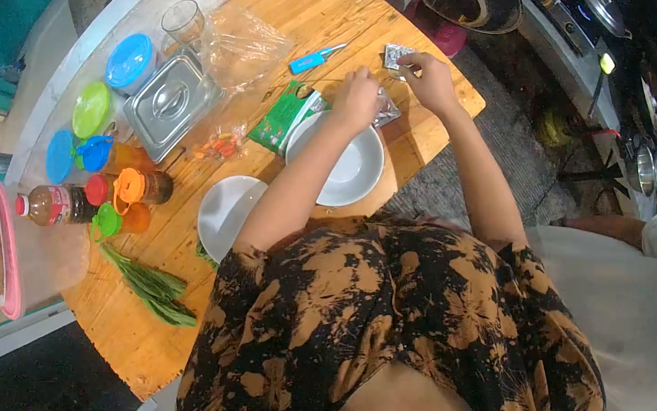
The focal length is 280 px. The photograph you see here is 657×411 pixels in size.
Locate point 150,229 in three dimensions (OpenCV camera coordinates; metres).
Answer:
(-0.377, 0.052, 0.500)

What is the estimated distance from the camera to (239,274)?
289mm

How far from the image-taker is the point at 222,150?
0.492m

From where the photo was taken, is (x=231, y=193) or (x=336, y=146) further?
(x=231, y=193)

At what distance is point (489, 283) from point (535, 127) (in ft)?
5.223

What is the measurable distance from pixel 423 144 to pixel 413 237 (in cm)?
30.1

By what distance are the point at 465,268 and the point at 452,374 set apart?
3.70 inches

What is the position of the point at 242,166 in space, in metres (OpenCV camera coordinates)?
(-0.161, -0.072, 0.500)

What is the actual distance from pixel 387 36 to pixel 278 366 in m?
0.601

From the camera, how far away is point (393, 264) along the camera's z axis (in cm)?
27.1

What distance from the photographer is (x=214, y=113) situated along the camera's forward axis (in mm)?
429

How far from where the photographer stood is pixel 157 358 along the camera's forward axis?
48.9cm

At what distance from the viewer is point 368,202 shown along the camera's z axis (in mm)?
509

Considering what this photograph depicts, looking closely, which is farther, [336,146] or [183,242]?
[183,242]

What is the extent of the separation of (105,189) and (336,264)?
0.461 metres

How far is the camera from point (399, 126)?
508mm

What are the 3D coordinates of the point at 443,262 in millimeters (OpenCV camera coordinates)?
(104, 52, 232)

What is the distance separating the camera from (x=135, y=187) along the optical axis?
0.389 m

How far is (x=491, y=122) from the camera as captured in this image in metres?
1.335

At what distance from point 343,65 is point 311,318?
1.539ft
